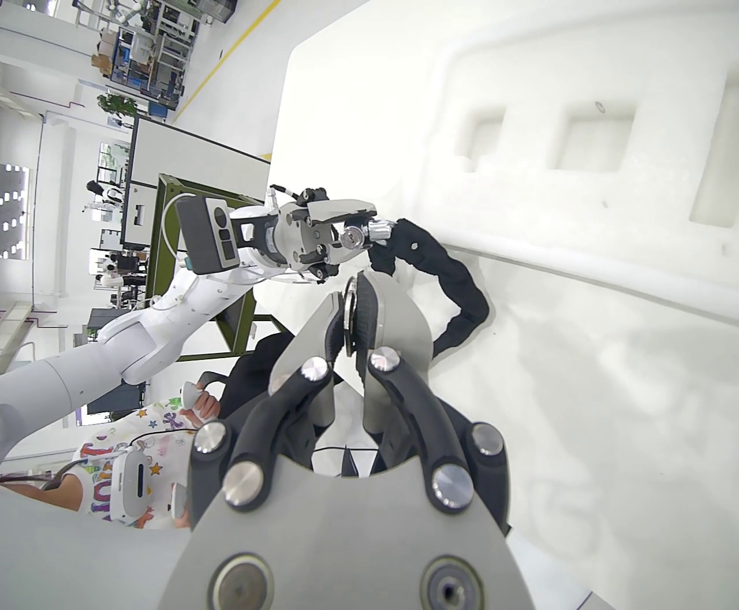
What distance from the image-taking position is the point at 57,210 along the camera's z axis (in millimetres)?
4670

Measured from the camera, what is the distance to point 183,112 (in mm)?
4981

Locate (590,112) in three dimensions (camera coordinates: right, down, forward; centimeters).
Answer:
(17.0, -13.5, 18.5)

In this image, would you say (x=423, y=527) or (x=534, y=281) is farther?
(x=534, y=281)

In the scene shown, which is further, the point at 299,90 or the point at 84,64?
the point at 84,64

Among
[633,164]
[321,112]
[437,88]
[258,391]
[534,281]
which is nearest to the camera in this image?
[633,164]

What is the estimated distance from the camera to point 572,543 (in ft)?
0.712

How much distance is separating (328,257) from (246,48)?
12.682 ft

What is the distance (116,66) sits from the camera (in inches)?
179.99

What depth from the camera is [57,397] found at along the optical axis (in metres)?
0.348

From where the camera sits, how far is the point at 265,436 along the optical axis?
0.065 m

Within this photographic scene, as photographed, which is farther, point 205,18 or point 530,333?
point 205,18

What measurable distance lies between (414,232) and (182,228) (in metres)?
0.205

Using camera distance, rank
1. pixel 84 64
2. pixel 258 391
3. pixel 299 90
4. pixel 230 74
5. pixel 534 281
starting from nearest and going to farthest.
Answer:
pixel 534 281 → pixel 299 90 → pixel 258 391 → pixel 230 74 → pixel 84 64

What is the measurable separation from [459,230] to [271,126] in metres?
2.606

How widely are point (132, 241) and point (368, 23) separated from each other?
5.327ft

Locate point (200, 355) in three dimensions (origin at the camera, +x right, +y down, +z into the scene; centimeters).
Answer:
(-62.9, 23.0, 107.6)

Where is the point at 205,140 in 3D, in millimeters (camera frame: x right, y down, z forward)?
(-958, -972, 1667)

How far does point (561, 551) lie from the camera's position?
222 millimetres

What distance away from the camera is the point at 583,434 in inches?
8.55

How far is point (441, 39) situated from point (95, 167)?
731.9 centimetres

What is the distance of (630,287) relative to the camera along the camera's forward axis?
0.557ft

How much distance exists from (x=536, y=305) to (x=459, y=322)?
0.073 m
